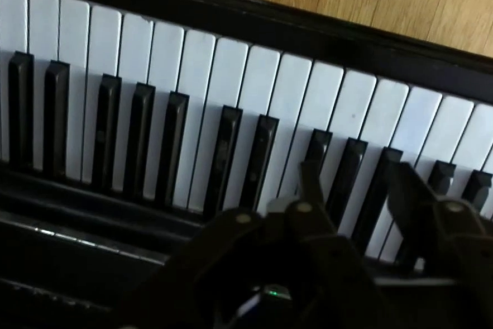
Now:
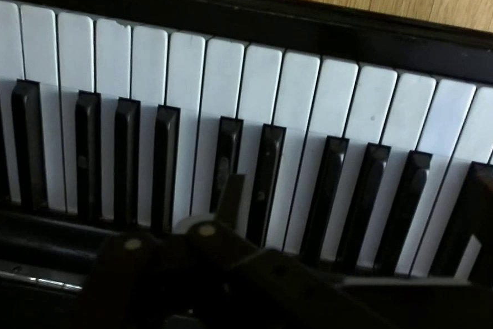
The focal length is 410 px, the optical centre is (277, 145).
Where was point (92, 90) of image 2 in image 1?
[115, 74]
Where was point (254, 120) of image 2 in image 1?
[252, 111]
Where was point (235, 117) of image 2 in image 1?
[236, 106]
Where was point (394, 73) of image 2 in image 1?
[374, 78]
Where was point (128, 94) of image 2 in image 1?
[145, 80]
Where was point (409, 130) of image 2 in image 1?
[384, 128]
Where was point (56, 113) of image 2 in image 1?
[81, 92]
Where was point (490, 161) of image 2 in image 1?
[452, 161]
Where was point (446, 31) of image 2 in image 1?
[424, 46]
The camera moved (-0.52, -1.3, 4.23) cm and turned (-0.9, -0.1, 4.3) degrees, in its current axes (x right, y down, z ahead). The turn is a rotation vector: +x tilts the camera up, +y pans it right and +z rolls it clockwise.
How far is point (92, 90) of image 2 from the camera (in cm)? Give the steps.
In image 1: (115, 74)
Lens distortion: small
With the camera's turn undone = (115, 74) rotated by (0.9, 0.1, -4.3) degrees = (110, 80)
Shift in x = 110 - 92 = 18 px
Pixels from centre = 110 - 277 = -167 px
Depth = (focal length · move right - pixels from centre · move ahead) / shift = (410 · (-0.52) - (-167) · 4.23) / 18 = (-213.2 - (-706.41)) / 18 = 493.21 / 18 = 27.4 cm
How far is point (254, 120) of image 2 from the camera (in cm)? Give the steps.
In image 1: (252, 111)
Lens distortion: small
With the camera's turn undone = (252, 111) rotated by (0.9, 0.1, -4.3) degrees = (250, 106)
Shift in y = 106 - 120 = -14 px
Pixels from centre = 106 - 145 = -39 px
Depth = (focal length · move down - pixels from centre · move ahead) / shift = (410 · (-1.3) - (-39) · 4.23) / (-14) = (-533 - (-164.97)) / (-14) = -368.03 / (-14) = 26.3 cm
